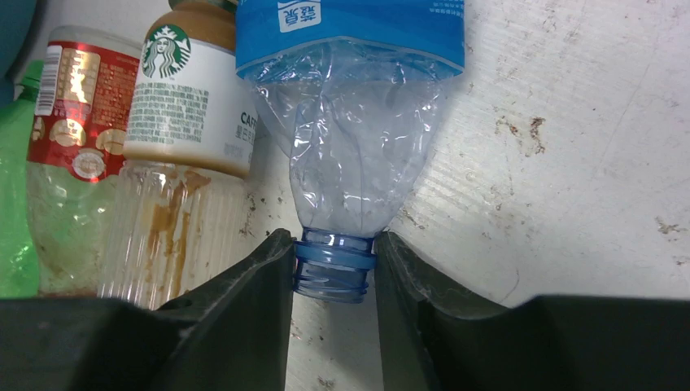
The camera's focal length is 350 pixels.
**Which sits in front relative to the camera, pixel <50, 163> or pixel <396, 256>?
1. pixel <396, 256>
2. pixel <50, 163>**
1

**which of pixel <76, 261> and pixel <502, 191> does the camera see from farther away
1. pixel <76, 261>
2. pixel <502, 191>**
1

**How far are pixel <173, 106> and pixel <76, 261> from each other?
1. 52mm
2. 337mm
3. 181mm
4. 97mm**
4

